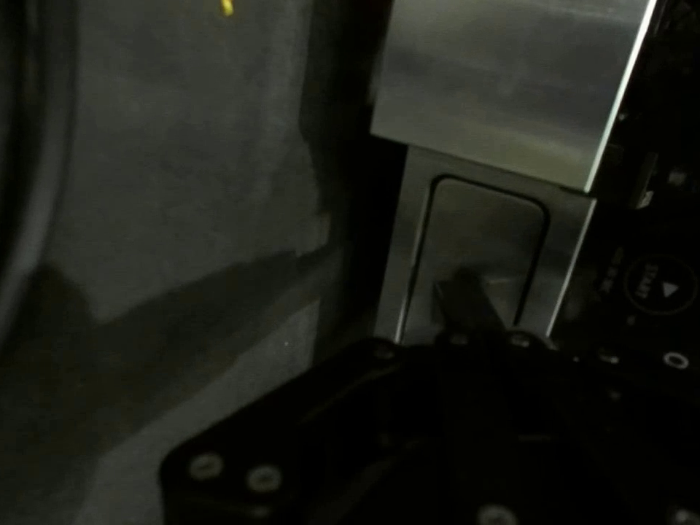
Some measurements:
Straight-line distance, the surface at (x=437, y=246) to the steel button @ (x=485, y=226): 1.5 cm.
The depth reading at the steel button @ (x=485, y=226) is 13.9 cm.
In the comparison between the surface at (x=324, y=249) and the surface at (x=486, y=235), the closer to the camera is the surface at (x=486, y=235).
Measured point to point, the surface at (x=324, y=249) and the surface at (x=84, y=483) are 8.5 cm apart.
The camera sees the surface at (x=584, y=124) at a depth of 10.4 cm.
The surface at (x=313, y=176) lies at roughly 14.5 cm from the camera.
